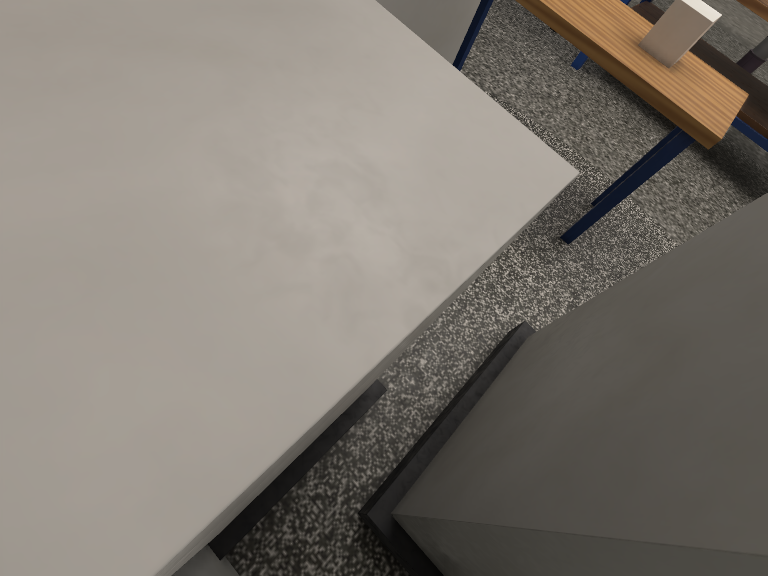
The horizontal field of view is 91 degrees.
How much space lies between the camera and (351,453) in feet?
4.082

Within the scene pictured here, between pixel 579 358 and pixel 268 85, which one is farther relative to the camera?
pixel 579 358

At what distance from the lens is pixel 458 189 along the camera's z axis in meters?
0.346

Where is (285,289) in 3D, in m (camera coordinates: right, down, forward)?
(-0.065, 0.001, 0.251)

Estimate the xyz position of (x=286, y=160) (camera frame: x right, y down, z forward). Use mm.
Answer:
(-79, -103, 304)

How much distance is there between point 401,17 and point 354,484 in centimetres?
134.2

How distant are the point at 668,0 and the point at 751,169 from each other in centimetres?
329.9

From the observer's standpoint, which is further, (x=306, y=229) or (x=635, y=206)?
(x=635, y=206)

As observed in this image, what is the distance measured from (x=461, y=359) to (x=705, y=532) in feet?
3.932

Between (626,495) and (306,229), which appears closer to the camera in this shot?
(306,229)

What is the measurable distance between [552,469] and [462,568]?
46.3 cm

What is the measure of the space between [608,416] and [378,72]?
1.964ft

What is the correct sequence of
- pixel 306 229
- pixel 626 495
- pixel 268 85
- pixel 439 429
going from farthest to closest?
pixel 439 429
pixel 626 495
pixel 268 85
pixel 306 229

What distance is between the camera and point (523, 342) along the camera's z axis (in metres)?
1.505

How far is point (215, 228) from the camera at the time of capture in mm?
257

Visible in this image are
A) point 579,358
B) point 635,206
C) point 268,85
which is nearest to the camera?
point 268,85

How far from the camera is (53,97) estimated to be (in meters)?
0.271

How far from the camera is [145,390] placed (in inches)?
7.89

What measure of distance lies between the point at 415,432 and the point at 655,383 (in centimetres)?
90.0

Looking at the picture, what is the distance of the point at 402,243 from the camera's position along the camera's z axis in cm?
29.7

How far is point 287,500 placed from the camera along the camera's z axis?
1.132 m

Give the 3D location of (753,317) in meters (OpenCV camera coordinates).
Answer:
(0.503, 0.040, 0.514)

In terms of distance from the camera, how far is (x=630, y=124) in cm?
293.1
